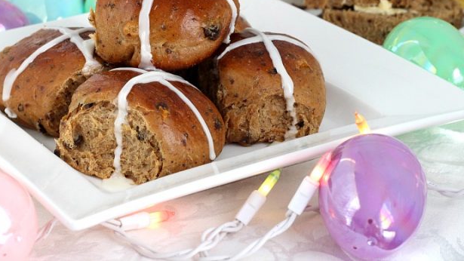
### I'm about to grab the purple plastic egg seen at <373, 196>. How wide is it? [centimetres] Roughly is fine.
Width-wise, the purple plastic egg seen at <373, 196> comes in at 4 cm.

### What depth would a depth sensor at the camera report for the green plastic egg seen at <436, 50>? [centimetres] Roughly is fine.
From the lens, the green plastic egg seen at <436, 50> is about 64 cm away.

